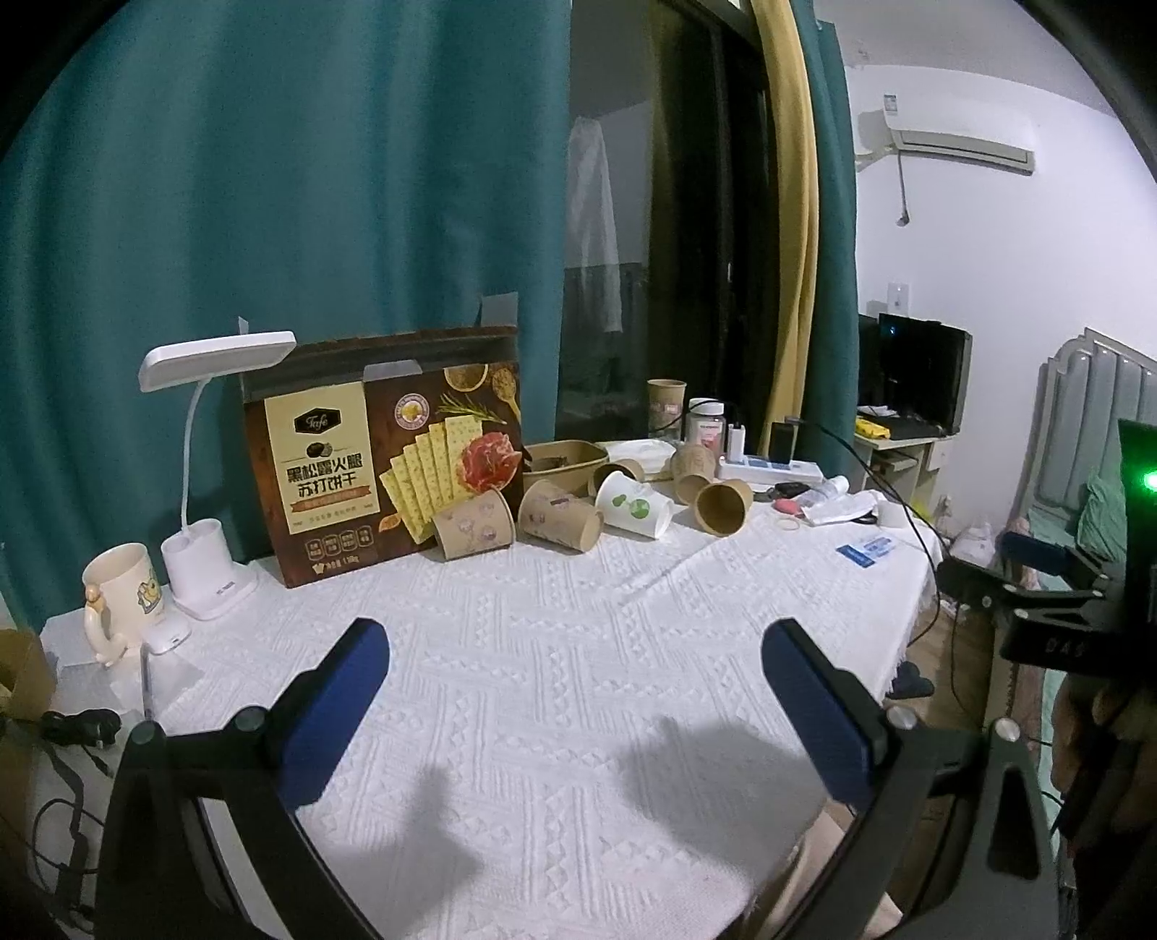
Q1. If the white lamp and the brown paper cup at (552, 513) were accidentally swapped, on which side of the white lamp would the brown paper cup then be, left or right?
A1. Left

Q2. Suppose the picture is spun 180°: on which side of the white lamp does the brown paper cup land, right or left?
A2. Left

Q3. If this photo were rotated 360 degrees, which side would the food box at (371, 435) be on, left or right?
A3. Left

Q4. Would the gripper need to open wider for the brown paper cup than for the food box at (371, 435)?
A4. No

